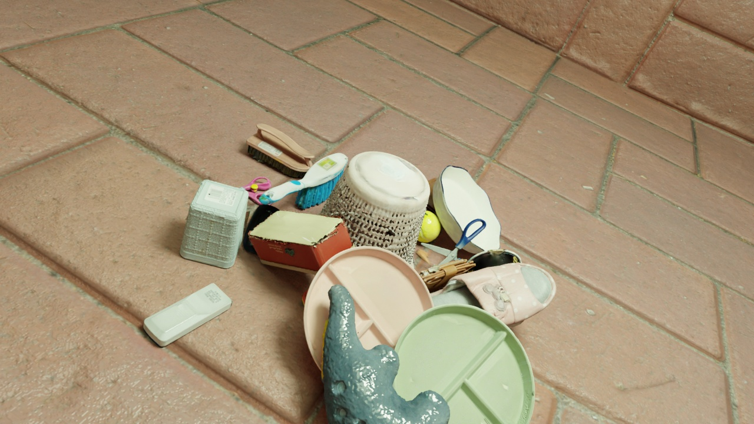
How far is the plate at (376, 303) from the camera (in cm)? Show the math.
Edges: (304, 329), (428, 288)
Actual size ~ 20.0 cm
Size in pixels = sqrt((428 - 304)**2 + (329 - 288)**2) = 131 px
Focal length ~ 540 px
Distance from the camera = focal length * actual size / size in pixels = 540 * 20.0 / 131 = 82.4 cm
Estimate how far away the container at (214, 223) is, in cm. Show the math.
Edges: (226, 184), (206, 264)
Actual size ~ 13.7 cm
Size in pixels = sqrt((226 - 206)**2 + (264 - 184)**2) = 82 px
Distance from the camera = focal length * actual size / size in pixels = 540 * 13.7 / 82 = 90.2 cm
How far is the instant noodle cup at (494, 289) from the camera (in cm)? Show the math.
Edges: (508, 250), (508, 325)
Actual size ~ 13.9 cm
Size in pixels = 325 - 250 = 75 px
Distance from the camera = focal length * actual size / size in pixels = 540 * 13.9 / 75 = 100.1 cm
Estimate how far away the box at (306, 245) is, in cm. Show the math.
Edges: (248, 233), (350, 247)
Actual size ~ 17.0 cm
Size in pixels = sqrt((350 - 248)**2 + (247 - 233)**2) = 103 px
Distance from the camera = focal length * actual size / size in pixels = 540 * 17.0 / 103 = 89.1 cm
